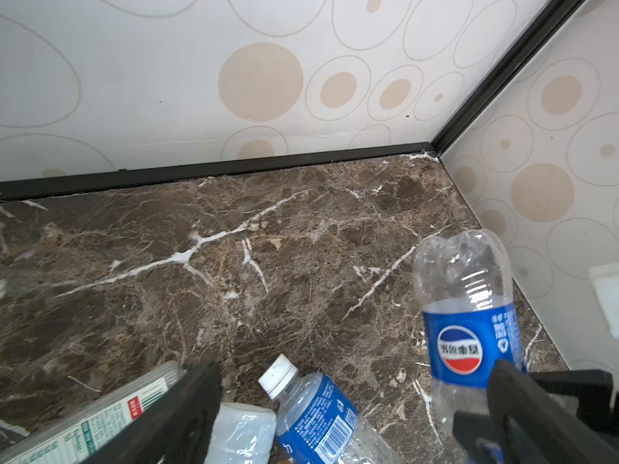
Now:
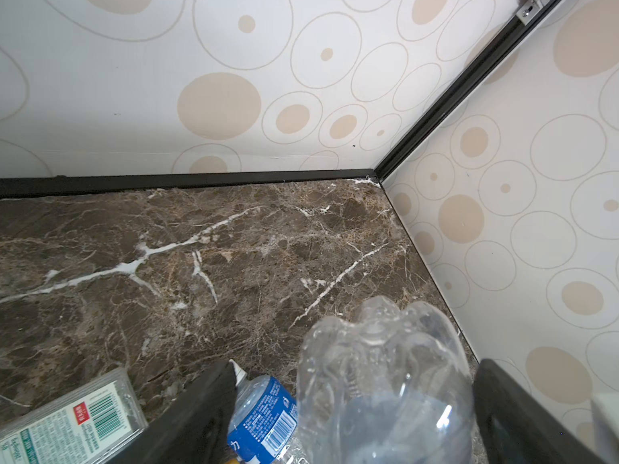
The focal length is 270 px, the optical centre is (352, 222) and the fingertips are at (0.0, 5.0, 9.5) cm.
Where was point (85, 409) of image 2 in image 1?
[138, 404]
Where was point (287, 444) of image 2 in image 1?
[342, 454]
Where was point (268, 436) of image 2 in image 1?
[322, 443]
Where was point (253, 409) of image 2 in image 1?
[304, 412]
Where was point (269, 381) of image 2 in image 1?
[321, 380]
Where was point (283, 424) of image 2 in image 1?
[338, 431]
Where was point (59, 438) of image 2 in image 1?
[115, 432]
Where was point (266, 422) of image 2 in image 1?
[319, 428]
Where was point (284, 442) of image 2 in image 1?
[339, 452]
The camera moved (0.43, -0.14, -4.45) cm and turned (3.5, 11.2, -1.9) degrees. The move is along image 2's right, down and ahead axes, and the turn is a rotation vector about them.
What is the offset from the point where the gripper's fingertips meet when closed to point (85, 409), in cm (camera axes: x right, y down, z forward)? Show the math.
Same point in image 1: (138, 404)
Lens distortion: small
With the camera's turn undone = (138, 404) rotated by (-3.5, -11.2, 1.9) degrees = (11, 463)
Disparity in x = 11 - 85 = -74 px
Pixels from centre = 11 - 352 = -341 px
Depth = (focal length × move right - pixels from centre × move ahead) / disparity = (270 × 0.43 - (-341) × (-4.45)) / (-74) = (116.1 - 1517.45) / (-74) = -1401.35 / (-74) = 18.9 cm
Right of the camera ≈ -18.8 cm
Down from the camera ≈ 12.3 cm
From the fingertips = (right, down, depth) - fingertips = (-18.8, 12.3, 18.9) - (0.0, 5.0, 9.5) = (-18.8, 7.3, 9.4) cm
Between the fingers? no
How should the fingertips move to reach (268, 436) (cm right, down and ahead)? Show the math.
Same point in image 1: (322, 443)
Lens distortion: small
With the camera's turn undone = (322, 443) rotated by (-3.5, -11.2, 1.9) degrees = (255, 481)
Disparity in y = 481 - 436 = 45 px
Pixels from centre = 481 - 222 = 259 px
Depth = (focal length × move down - pixels from centre × move ahead) / disparity = (270 × (-0.14) - 259 × (-4.45)) / 45 = (-37.8 - (-1152.55)) / 45 = 1114.75 / 45 = 24.8 cm
Right of the camera ≈ -7.7 cm
Down from the camera ≈ 18.4 cm
From the fingertips = (right, down, depth) - fingertips = (-7.7, 18.4, 24.8) - (0.0, 5.0, 9.5) = (-7.7, 13.4, 15.3) cm
Between the fingers? no
